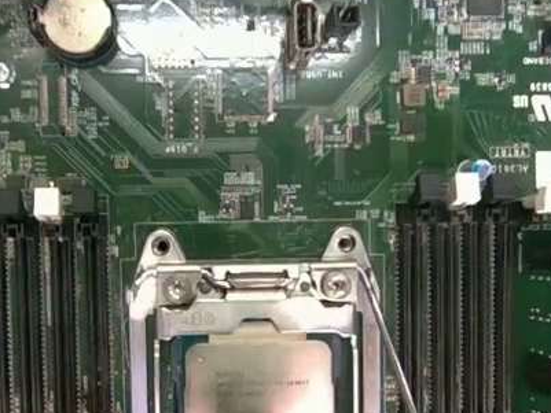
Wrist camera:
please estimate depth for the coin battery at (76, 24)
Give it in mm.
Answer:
155 mm
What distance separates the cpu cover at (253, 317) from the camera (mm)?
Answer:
157 mm
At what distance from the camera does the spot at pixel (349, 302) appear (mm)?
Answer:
162 mm
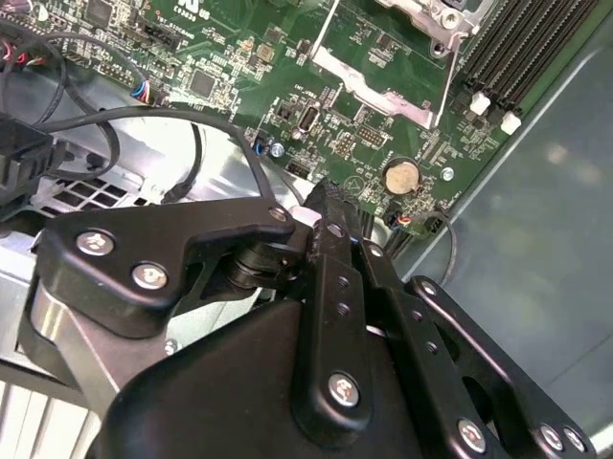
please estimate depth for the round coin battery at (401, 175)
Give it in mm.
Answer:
218 mm
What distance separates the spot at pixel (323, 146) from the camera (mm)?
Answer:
217 mm
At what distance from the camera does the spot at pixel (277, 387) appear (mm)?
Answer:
64 mm
